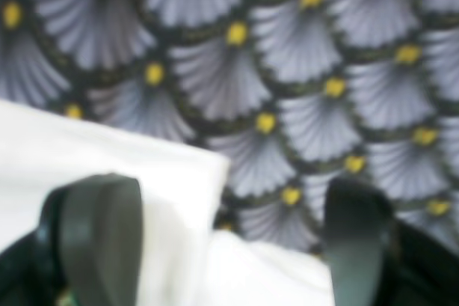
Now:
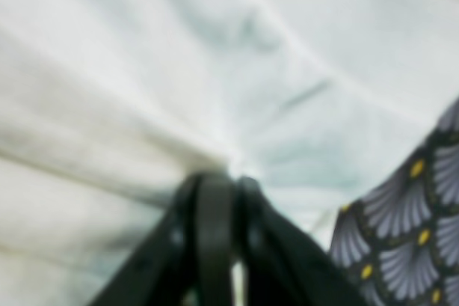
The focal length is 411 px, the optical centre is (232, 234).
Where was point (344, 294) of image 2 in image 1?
on the gripper
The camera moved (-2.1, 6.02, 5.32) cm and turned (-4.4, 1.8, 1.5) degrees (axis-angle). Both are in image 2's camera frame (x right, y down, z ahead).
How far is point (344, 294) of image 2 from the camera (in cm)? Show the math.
In image 1: it moves with the camera, so can't triangulate
Depth by eye ≈ 7.5 cm
